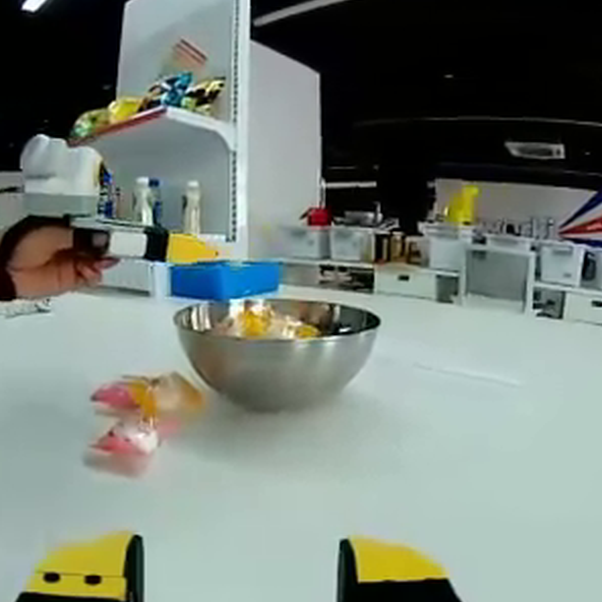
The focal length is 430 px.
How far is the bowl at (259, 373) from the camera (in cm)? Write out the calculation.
True size ≈ 15.6 cm
Opposite edges: (188, 354), (369, 354)
Apparent size = 369 - 188 = 181 px
Depth = focal length × true size / apparent size = 430 × 15.6 / 181 = 37.1 cm
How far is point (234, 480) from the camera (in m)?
0.290
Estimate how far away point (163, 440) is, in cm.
34.9
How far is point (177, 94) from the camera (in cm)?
114.2
